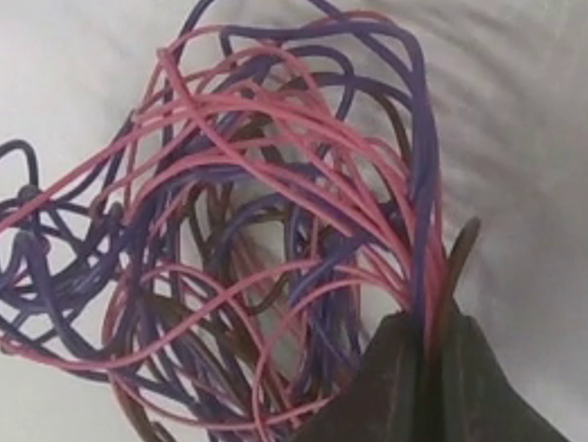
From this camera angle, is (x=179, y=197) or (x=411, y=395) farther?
(x=179, y=197)

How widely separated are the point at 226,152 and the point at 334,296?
34mm

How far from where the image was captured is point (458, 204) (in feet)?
0.540

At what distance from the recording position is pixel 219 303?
17.1cm

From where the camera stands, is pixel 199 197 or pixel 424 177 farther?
pixel 199 197

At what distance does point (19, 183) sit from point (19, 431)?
0.255ft

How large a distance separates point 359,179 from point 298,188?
0.040 ft

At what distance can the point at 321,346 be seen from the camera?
17.5 cm

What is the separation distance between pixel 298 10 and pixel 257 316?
0.206 feet

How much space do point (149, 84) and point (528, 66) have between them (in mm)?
87

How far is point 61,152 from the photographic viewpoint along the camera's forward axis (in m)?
0.235

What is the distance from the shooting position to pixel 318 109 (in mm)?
158

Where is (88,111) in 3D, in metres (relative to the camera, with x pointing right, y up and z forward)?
(-0.049, 0.027, 0.226)

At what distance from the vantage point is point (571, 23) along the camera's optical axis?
0.144m

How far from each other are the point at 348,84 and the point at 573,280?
0.055 metres

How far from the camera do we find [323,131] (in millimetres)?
153

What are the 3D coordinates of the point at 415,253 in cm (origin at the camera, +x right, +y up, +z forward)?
(2.0, -0.5, 14.2)

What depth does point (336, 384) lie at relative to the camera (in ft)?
0.572

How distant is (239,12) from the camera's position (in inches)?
7.48

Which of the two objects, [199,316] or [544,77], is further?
[199,316]

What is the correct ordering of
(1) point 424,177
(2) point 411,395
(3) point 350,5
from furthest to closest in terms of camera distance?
(3) point 350,5 > (1) point 424,177 > (2) point 411,395

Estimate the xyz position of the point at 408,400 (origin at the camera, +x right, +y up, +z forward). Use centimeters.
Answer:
(1.4, -2.2, 10.7)

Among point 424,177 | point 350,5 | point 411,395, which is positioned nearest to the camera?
point 411,395
